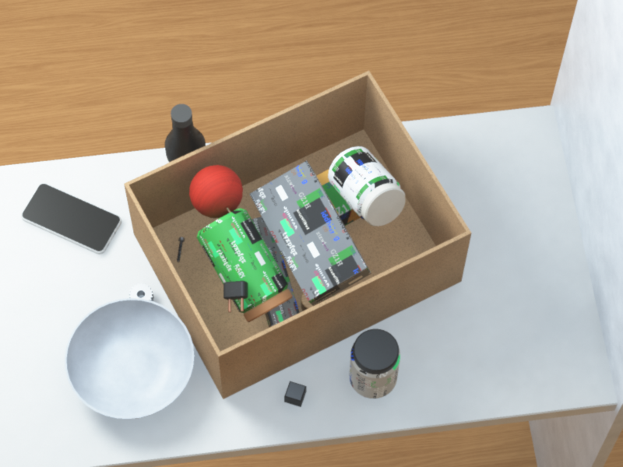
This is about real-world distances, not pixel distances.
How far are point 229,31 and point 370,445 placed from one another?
949 millimetres

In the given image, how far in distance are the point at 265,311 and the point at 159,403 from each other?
0.21m

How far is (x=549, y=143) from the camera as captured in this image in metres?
2.75

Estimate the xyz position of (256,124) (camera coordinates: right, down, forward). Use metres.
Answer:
(-0.080, -0.158, 2.561)

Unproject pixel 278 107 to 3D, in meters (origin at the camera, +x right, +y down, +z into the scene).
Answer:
(-0.068, -0.259, 3.612)

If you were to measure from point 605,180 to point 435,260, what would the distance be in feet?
0.86

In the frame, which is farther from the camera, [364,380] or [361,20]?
[361,20]

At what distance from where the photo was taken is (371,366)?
97.11 inches

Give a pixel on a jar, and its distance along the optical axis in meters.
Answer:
[374,363], 2.468 meters

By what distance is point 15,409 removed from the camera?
2.55 m

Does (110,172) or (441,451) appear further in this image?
(441,451)

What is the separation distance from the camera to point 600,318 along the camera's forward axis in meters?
2.61

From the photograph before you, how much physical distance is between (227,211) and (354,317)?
23.9 centimetres

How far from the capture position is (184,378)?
8.331ft

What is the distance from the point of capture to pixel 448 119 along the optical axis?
2762mm

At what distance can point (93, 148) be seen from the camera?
3.57 metres

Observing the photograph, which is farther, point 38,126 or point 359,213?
point 38,126

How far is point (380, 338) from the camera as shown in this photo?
2.48m
